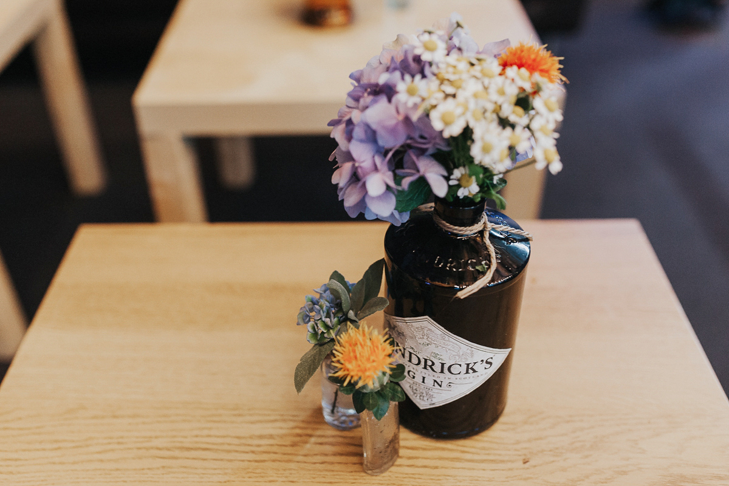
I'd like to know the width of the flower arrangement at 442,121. Approx. 0.148m.
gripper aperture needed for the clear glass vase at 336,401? Approx. 0.024m.
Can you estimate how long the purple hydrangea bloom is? Approx. 0.137m.
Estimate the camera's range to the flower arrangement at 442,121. Approx. 0.543m.
